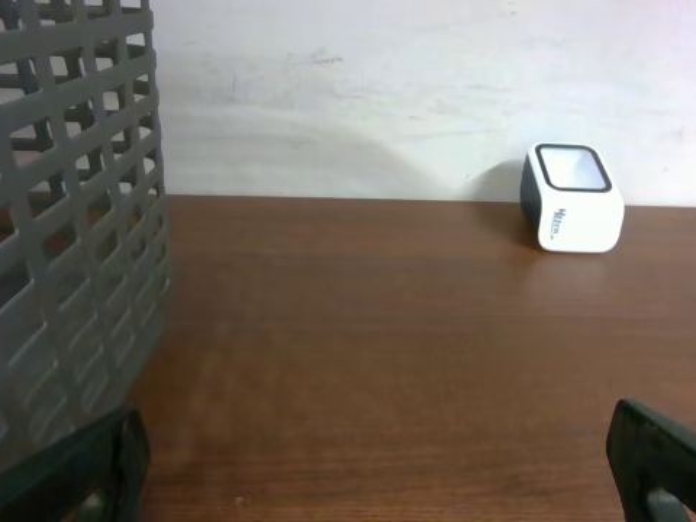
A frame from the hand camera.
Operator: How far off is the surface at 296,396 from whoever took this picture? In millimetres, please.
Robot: 326 millimetres
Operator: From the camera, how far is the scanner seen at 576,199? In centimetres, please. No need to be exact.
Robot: 48 centimetres
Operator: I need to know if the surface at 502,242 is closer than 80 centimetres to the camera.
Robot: yes
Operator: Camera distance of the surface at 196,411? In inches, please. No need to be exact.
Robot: 12 inches
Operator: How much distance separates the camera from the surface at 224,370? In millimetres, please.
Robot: 349 millimetres
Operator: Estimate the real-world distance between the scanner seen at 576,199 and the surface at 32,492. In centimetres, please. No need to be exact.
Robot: 51 centimetres
